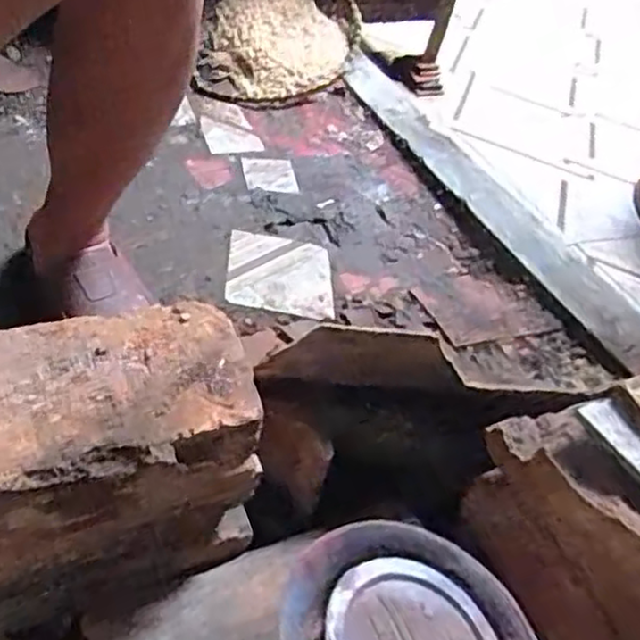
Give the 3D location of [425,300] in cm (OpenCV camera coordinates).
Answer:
(12.1, -3.1, 88.2)

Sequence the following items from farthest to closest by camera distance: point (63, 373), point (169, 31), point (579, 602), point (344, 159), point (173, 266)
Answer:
point (344, 159)
point (173, 266)
point (579, 602)
point (169, 31)
point (63, 373)

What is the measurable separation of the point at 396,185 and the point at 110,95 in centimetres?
61.4

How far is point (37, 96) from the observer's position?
97.1 cm

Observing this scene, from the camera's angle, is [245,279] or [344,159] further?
[344,159]

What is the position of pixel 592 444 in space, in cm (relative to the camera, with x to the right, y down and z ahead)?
(16.5, 7.2, 49.5)

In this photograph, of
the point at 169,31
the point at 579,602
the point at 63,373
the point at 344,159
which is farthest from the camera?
the point at 344,159

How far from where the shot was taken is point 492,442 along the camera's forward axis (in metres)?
0.540

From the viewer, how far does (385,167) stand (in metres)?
1.069

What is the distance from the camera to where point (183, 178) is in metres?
0.942

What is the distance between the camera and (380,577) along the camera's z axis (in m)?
0.408

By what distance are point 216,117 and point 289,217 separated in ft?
0.835

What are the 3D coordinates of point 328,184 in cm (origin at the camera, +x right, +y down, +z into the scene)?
(0.9, -20.6, 102.4)

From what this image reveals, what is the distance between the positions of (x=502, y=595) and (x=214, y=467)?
0.552ft

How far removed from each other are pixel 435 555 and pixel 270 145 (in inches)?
29.84

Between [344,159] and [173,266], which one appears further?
[344,159]

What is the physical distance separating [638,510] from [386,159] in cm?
71.6

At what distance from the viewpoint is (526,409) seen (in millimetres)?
561

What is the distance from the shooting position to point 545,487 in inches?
19.94

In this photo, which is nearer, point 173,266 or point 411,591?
point 411,591

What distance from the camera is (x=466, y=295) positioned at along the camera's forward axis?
0.897m

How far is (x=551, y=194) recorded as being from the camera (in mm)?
1401

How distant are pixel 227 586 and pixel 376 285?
0.458m
